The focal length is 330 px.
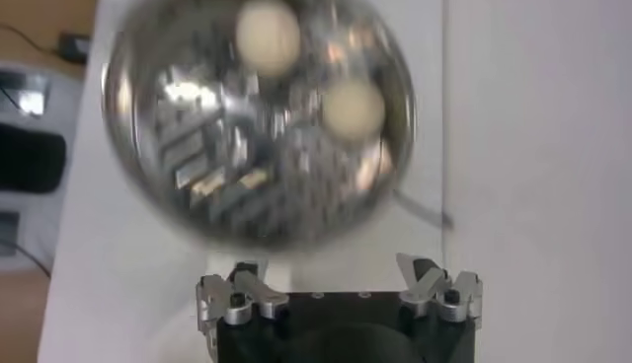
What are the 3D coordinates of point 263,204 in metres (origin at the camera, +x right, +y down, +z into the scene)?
(-0.063, 0.020, 0.372)

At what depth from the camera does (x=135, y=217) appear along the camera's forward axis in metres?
0.47

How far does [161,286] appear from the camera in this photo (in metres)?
0.46

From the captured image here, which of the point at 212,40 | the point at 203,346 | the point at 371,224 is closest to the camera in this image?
the point at 212,40

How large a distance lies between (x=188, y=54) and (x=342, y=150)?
198 mm

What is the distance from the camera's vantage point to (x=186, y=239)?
0.48 m

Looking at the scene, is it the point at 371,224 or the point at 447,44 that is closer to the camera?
the point at 371,224

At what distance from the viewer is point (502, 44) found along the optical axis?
65.0cm

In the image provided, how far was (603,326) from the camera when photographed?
627 millimetres

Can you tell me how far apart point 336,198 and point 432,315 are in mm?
242

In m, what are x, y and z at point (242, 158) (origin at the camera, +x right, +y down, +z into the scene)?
(-0.087, -0.033, 0.370)

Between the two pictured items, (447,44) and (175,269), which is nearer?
(175,269)

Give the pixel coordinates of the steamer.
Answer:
[148,139]

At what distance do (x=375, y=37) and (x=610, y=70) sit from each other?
0.69m

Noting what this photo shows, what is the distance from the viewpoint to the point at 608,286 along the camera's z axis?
644 mm

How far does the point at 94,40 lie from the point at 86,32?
2.888 ft

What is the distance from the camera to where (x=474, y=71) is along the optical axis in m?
0.62

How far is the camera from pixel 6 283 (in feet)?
3.29
